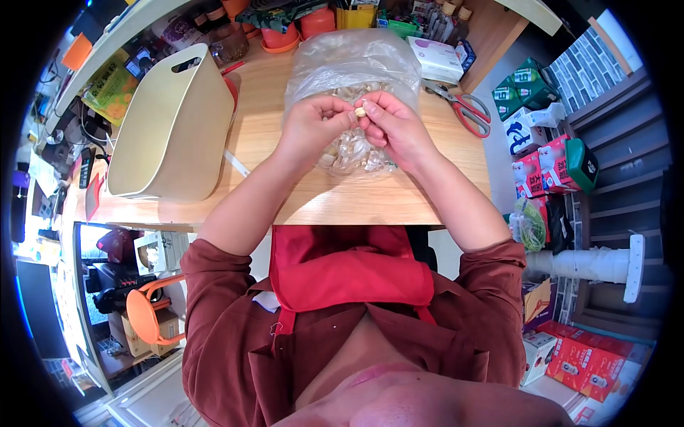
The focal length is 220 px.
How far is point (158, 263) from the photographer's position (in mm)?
813

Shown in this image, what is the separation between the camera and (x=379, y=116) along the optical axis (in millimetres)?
247

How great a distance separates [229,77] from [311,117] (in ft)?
1.04

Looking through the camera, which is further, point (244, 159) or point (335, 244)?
point (335, 244)

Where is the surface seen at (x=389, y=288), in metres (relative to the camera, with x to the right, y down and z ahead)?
(0.056, 0.087, 0.258)

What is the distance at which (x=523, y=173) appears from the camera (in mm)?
1040

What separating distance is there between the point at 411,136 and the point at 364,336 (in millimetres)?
236

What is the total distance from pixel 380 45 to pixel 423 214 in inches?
11.40

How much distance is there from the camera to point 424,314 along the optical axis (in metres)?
0.22

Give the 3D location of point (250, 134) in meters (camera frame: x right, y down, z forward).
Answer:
(-0.168, -0.151, 0.349)

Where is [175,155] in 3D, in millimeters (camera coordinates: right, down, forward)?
(-210, -78, 205)

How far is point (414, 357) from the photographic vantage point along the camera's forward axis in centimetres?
17.3

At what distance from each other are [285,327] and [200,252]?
0.16 metres

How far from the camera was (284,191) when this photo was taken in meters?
0.29

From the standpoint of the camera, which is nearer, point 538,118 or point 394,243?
point 394,243

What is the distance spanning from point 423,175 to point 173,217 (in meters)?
0.45

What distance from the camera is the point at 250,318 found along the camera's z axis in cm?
21.4

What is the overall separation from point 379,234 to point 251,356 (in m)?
0.52

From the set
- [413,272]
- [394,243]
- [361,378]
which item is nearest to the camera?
[361,378]

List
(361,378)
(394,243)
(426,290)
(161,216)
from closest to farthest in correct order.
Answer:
(361,378) → (426,290) → (161,216) → (394,243)

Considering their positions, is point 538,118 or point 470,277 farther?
point 538,118

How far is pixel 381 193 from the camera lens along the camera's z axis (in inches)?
13.45

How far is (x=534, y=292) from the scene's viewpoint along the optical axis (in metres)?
0.79
